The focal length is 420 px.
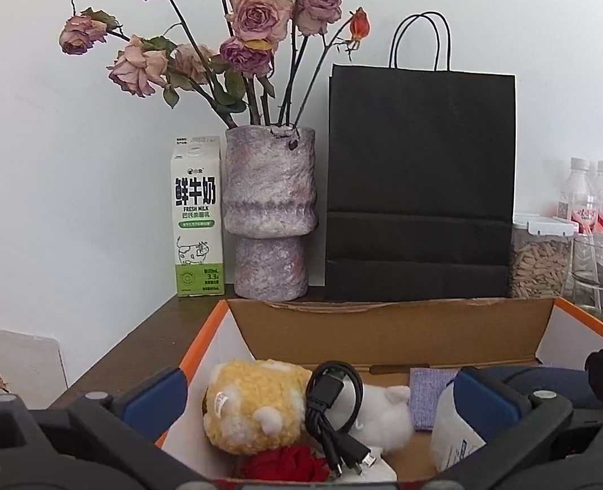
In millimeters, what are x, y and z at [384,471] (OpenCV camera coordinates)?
(49, 136, 223)

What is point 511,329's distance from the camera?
1.234ft

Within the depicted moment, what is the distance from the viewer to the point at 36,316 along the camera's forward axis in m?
0.785

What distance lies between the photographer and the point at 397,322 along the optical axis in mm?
376

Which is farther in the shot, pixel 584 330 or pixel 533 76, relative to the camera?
pixel 533 76

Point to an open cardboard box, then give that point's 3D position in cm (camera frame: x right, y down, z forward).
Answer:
(381, 334), at (7.4, 8.2, 37.9)

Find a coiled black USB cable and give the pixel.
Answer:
(334,407)

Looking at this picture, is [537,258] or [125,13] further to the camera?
[125,13]

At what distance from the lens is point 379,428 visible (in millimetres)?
238

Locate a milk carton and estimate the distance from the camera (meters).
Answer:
(196, 222), 0.598 meters

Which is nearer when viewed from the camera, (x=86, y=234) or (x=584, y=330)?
(x=584, y=330)

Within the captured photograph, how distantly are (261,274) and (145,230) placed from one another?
264mm

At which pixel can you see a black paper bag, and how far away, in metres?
(420, 183), 0.540 metres

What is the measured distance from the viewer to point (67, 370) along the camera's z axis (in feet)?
2.629

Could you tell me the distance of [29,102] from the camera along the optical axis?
69.6cm

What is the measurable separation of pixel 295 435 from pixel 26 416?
164mm

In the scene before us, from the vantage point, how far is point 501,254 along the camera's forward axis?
1.749 ft

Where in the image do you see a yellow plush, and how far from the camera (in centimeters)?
(257, 409), 20.4 centimeters

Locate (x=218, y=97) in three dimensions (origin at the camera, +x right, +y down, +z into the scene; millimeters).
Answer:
(-113, -199, 536)

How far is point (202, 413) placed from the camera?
0.236 meters

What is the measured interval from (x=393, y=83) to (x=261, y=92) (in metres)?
0.176

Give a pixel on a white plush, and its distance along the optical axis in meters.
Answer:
(384,416), 0.242 meters

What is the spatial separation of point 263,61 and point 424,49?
0.284 metres
